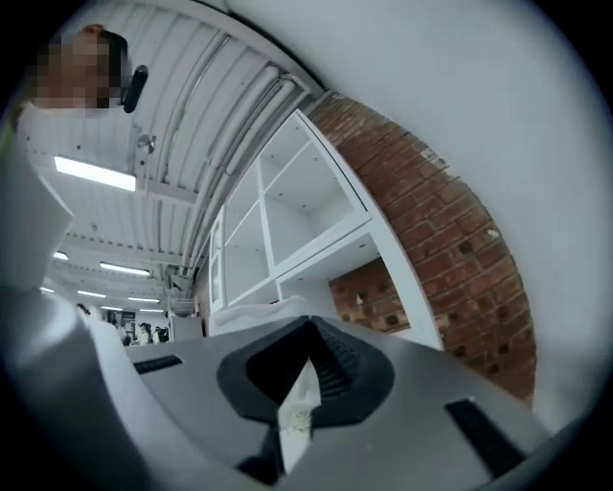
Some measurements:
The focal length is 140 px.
> Which is at less depth: the spot at pixel x=425, y=329 or the spot at pixel x=246, y=126?
The spot at pixel x=425, y=329
> Work out how far the spot at pixel x=325, y=315 is from the camera's viewpoint.
41.7 cm
> Is the camera closer to the spot at pixel x=386, y=249 than to the spot at pixel x=368, y=277?
Yes
> dist the spot at pixel x=368, y=277 to the spot at pixel x=246, y=126?
152.9 cm
> How far would I have to move to get from the spot at pixel x=425, y=329 to the spot at pixel x=325, y=315 in a straight line?
30.7 cm
> Quick one: depth of the spot at pixel x=187, y=277?
267.4 cm
> Along the viewing direction, how far away is the spot at pixel x=388, y=221?
47.7 cm
